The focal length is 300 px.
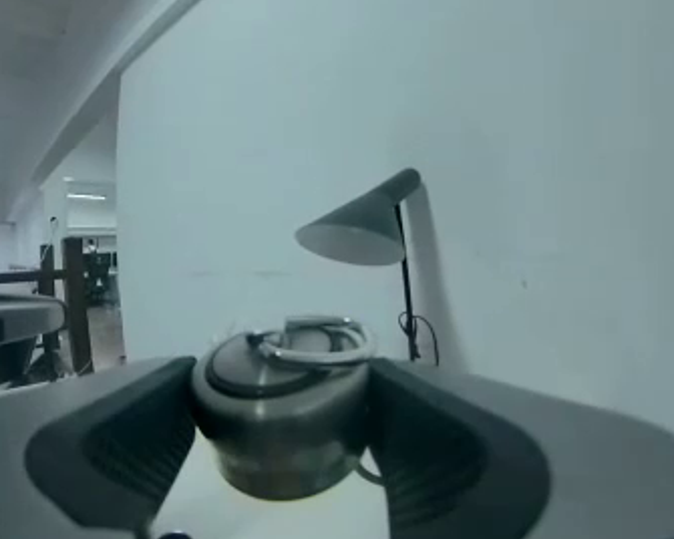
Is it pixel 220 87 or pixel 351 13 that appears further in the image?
pixel 220 87

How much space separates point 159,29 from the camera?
3.124 ft

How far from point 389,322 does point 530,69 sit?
56.1 cm

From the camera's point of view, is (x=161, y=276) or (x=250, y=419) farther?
(x=161, y=276)

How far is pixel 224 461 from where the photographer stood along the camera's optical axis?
9.5cm

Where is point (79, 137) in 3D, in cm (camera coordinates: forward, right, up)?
(191.5, -228.2, 111.1)

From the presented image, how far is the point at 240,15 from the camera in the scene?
2.446ft

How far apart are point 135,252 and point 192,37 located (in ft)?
3.20

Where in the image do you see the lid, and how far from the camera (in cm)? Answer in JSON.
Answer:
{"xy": [282, 413], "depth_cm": 8.5}

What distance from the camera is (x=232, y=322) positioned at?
2.885ft

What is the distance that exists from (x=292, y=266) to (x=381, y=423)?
660mm

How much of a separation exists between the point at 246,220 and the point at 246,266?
0.432ft

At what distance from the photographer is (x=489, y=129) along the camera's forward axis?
1.668ft

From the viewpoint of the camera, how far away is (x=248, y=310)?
0.84 meters

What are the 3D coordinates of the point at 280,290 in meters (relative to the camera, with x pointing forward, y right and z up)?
(0.776, -0.143, -0.056)

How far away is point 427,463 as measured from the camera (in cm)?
8.3

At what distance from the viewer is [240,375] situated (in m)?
0.09

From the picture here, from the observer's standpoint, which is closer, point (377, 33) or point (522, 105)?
point (522, 105)
